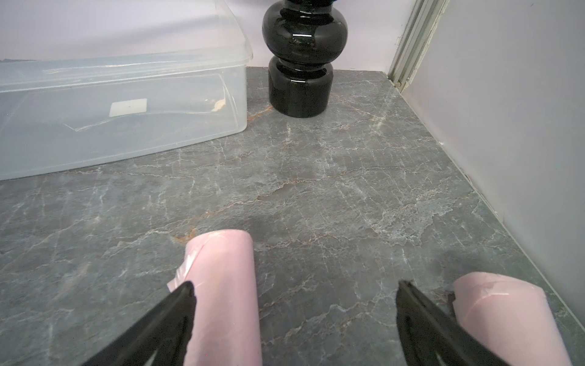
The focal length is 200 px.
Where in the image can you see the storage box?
(126, 142)

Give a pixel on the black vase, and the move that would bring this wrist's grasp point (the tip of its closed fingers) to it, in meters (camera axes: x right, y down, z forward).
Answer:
(301,63), offset (0.009, -0.176, 0.144)

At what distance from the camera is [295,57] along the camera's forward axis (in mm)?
233

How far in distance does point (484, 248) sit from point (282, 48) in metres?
0.28

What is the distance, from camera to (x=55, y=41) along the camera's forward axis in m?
0.32

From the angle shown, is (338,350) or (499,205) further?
(499,205)

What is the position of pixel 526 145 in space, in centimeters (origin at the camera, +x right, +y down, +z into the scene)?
(26.8, -3.6, 23.5)

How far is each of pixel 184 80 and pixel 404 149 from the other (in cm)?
26.2

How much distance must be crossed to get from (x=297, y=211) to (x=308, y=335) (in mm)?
92

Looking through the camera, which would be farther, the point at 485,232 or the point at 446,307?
the point at 485,232

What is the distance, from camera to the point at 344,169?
23.9 cm

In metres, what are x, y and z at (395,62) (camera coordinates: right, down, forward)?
(0.213, -0.224, 0.424)

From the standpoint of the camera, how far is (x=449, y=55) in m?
0.34

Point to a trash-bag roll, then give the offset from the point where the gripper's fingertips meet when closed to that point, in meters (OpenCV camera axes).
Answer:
(225, 285), offset (-0.040, 0.007, 0.024)

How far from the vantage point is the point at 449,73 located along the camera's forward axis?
1.104 feet

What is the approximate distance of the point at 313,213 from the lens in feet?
0.66

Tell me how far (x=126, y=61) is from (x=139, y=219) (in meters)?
0.12

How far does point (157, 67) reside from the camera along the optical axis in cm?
16.7

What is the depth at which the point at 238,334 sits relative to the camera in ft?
0.35

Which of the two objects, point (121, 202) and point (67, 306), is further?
point (121, 202)
